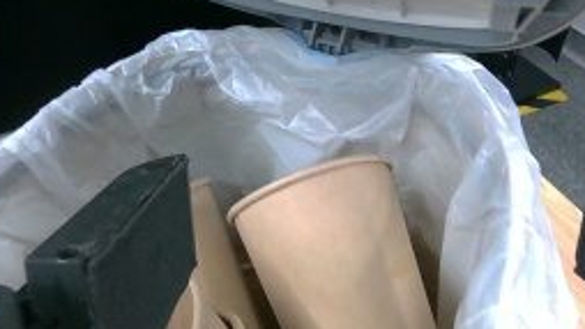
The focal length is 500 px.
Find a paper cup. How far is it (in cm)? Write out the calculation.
Location: (321, 222)
Edge pixels: (276, 312), (413, 253)
Size in pixels = √((413 - 276)² + (312 - 253)²) = 149 px
Actual size ≈ 5.6 cm
Depth = focal length · actual size / size in pixels = 500 · 5.6 / 149 = 18.8 cm
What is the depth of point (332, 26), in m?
0.227
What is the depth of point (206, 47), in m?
0.241
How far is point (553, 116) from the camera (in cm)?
147.8
